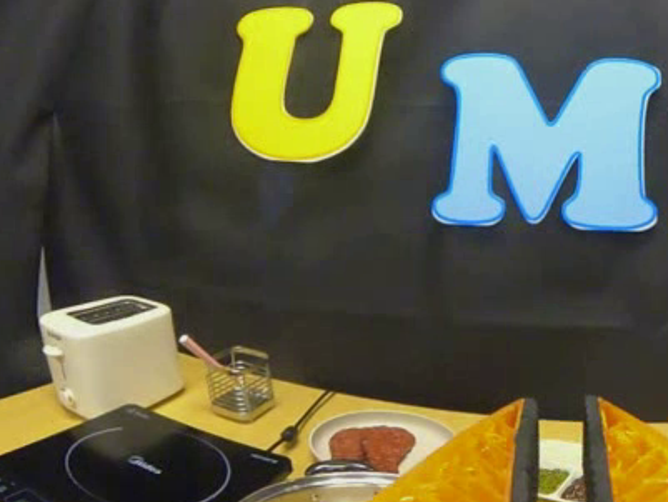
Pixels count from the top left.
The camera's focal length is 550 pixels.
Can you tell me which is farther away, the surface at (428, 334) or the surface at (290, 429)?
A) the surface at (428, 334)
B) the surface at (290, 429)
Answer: A)
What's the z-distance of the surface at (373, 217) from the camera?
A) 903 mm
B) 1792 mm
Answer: A)
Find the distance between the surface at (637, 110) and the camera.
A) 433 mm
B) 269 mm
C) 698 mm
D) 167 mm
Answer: C)
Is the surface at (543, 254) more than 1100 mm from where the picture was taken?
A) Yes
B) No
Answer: B)
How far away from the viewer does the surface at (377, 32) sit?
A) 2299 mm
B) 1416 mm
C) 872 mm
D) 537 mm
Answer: C)
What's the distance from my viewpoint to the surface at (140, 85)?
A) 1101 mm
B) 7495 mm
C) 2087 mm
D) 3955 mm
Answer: A)
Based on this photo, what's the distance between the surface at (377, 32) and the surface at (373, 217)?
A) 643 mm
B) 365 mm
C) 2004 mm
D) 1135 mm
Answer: B)
